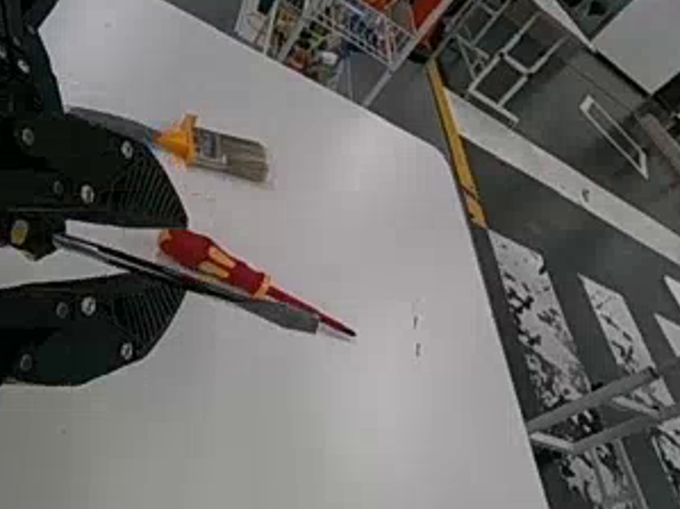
Checking: how far is the surface at 672,480 from my camera right now?
2.05 metres

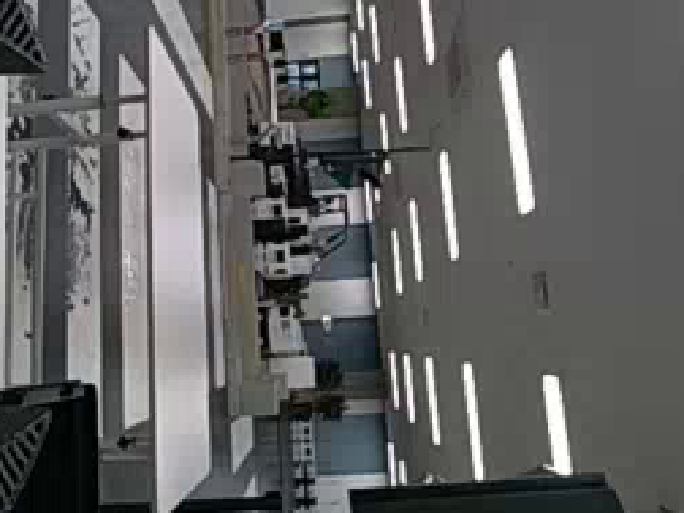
Checking: how far is the black toolbox at pixel 74,479 from my camera right now?
0.54 metres

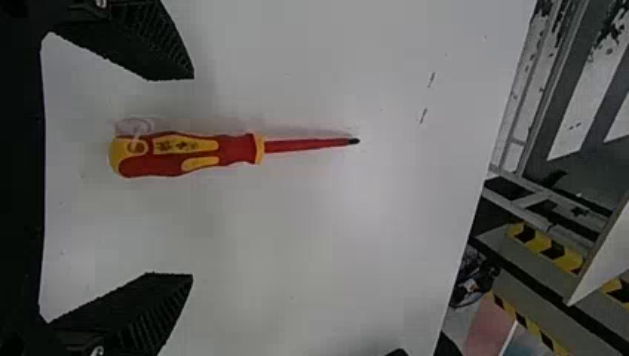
Checking: how far is the surface at 522,184 from my camera right now?
1.56 metres

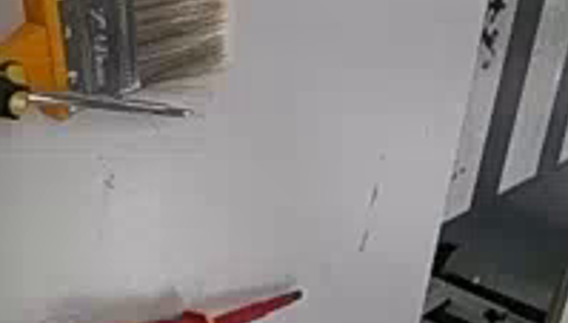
Checking: how far is the brush bristles at pixel 184,18 from my camera right now?
0.25 metres

